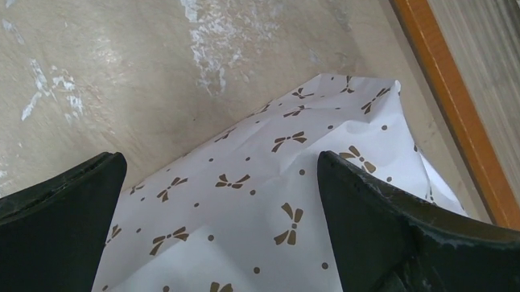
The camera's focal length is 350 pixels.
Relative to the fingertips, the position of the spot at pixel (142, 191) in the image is lower.
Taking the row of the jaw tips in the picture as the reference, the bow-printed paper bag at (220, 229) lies below it.
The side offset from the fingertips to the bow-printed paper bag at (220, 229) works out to 0.001 metres right.
